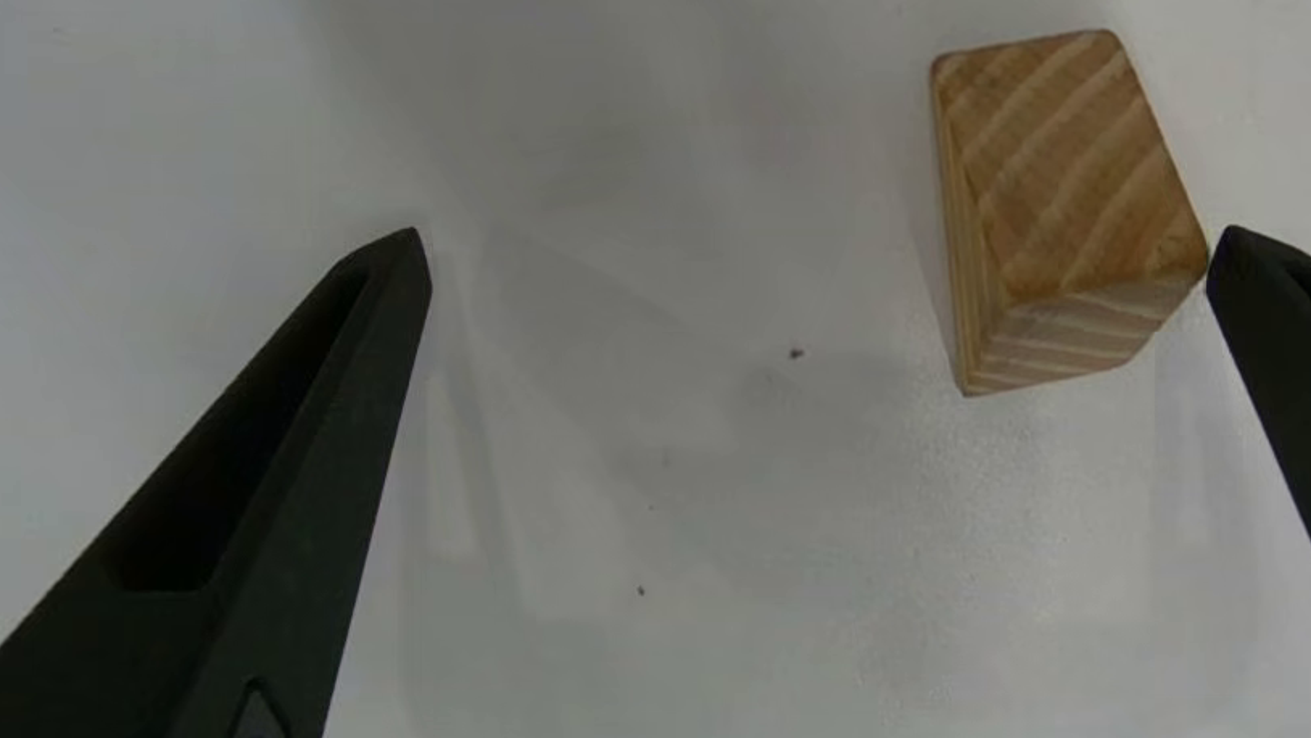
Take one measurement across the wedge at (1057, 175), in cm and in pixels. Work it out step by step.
True span ~ 4.7 cm
Opposite edges: (1036, 39), (1090, 375)
Span in pixels = sqrt((1090 - 1036)**2 + (375 - 39)**2) = 340 px
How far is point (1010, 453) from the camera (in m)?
0.156
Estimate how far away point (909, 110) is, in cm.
13.6
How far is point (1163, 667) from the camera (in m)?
0.174
